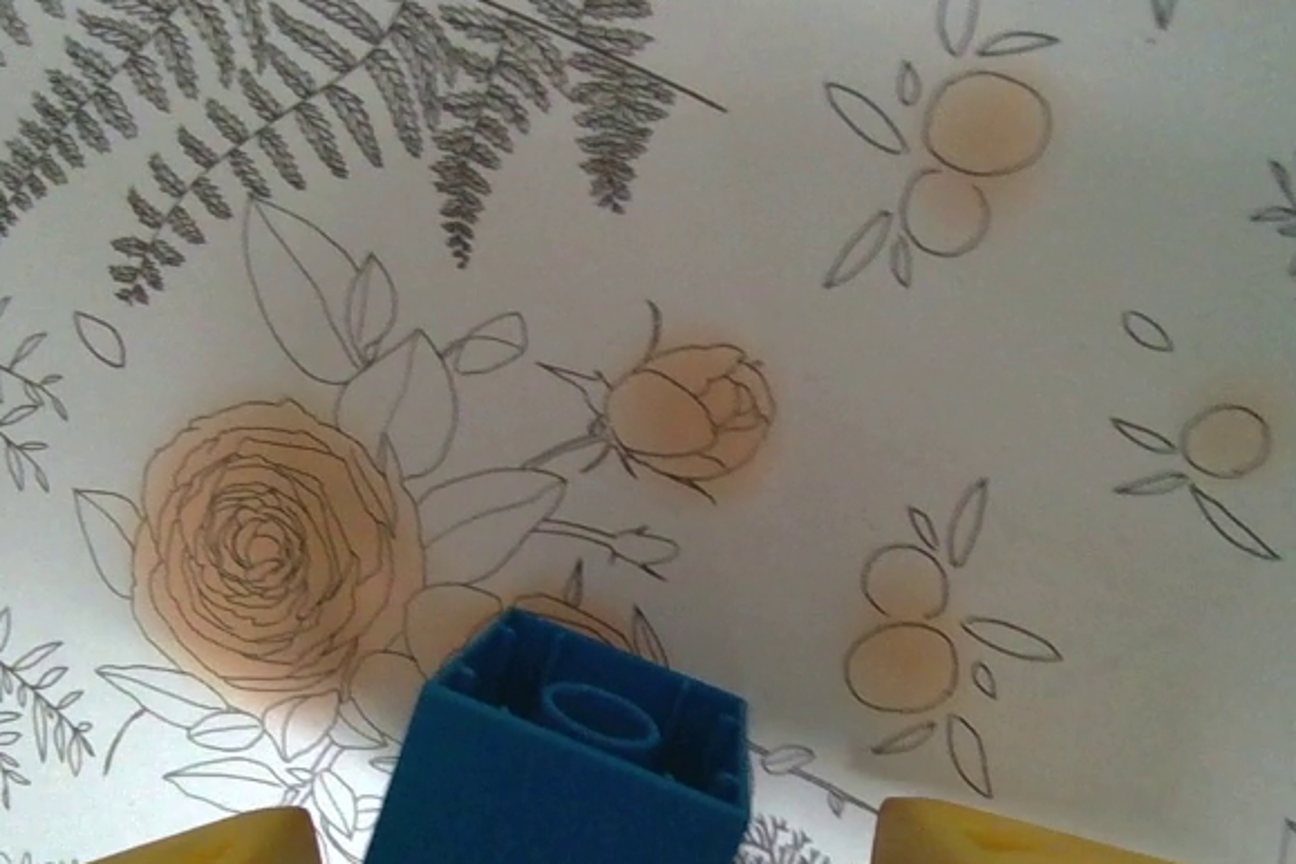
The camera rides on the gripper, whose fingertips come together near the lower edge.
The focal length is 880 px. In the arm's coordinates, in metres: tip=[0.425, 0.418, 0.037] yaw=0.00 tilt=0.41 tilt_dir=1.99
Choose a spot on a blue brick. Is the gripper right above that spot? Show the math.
Blue brick: pixel (547, 836)
Going straight down, the gripper lands at: (597, 844)
Offset right in the image ≈ -0.002 m
Offset up in the image ≈ 0.008 m
Image right, in the arm's axes = (cos(yaw), sin(yaw)) = (cos(0.00), sin(0.00)) = (1.000, 0.000)
Image up, in the arm's axes = (-sin(yaw), cos(yaw)) = (0.000, 1.000)
Move = offset right · image right + offset up · image up = -0.002 · (1.000, 0.000) + 0.008 · (0.000, 1.000) = (-0.002, 0.008) m
Goal = tip + move = (0.425, 0.418) + (-0.002, 0.008) = (0.423, 0.426) m
Distance to move = √((-0.002)² + 0.008²) = 0.008 m
Lined up (within 0.02 m)? 0.008 < 0.02, so yes
